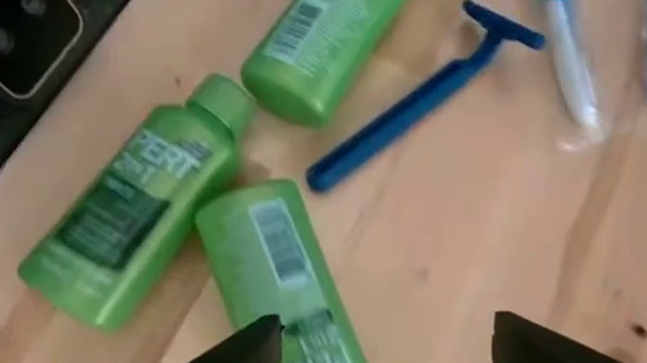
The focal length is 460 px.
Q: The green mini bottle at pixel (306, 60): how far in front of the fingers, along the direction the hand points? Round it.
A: 4in
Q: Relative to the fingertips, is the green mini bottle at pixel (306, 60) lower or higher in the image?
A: higher
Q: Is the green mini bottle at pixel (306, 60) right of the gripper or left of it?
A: left
